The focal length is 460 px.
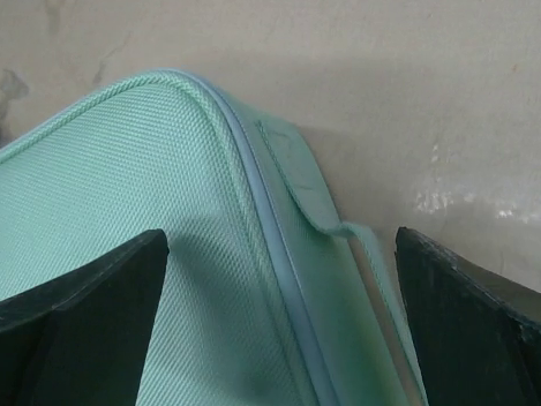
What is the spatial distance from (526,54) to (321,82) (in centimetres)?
9.9

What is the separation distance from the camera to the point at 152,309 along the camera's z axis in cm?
13.6

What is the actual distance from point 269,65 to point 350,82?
4.8 cm

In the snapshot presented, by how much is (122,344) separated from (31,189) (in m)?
0.101

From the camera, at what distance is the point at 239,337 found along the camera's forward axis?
0.475 feet

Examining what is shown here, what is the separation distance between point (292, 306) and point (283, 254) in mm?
16

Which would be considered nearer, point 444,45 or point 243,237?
point 243,237

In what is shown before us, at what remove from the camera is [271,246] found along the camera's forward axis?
142mm

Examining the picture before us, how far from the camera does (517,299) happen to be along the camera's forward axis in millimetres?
87

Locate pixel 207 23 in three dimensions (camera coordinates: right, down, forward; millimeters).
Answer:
(-38, -108, 270)

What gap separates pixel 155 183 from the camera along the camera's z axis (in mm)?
158

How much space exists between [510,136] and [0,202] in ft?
0.739

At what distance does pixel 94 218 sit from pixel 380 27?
0.167m

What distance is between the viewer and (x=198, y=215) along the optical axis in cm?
15.0

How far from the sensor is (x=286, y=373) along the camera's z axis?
5.47 inches

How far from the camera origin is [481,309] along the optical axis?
0.084 metres

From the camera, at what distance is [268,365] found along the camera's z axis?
0.141 m

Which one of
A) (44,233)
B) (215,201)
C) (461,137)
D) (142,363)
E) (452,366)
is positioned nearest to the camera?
(452,366)

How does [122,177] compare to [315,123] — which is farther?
[315,123]

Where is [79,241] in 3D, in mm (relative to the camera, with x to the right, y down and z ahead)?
(-72, 14, 172)

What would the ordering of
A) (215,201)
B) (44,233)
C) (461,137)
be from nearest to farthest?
(215,201) < (44,233) < (461,137)

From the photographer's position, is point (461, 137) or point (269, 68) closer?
point (461, 137)

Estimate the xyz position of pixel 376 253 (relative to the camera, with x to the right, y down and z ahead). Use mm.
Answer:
(50, 24, 215)
